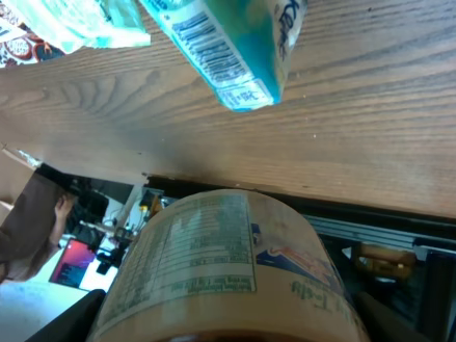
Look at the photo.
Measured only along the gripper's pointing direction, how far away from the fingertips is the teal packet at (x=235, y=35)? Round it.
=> 4 cm
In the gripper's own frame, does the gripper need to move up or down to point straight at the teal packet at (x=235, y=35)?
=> up
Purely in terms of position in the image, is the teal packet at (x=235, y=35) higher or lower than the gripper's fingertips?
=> higher
